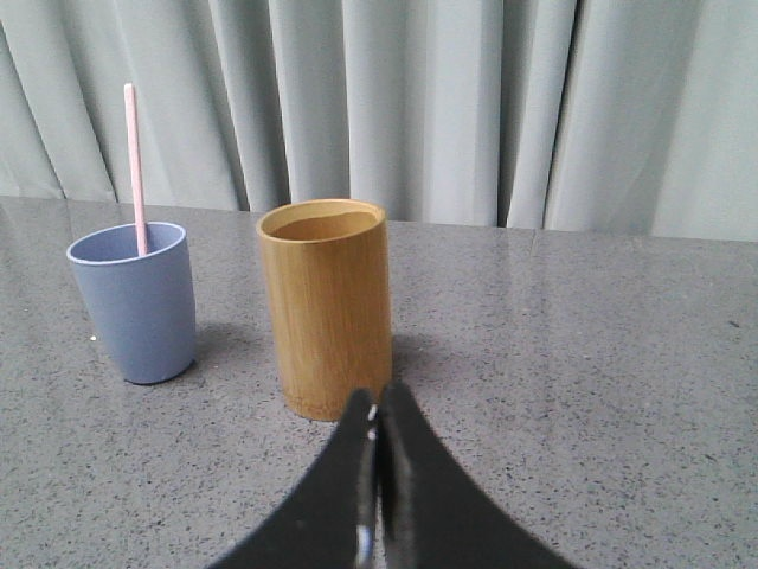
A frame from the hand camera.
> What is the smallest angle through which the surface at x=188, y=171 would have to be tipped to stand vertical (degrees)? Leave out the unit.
3
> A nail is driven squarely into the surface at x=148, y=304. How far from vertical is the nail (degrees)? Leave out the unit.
82
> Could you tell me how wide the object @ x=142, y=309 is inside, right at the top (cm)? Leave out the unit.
7.4
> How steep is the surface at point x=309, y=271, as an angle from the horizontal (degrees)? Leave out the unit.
90
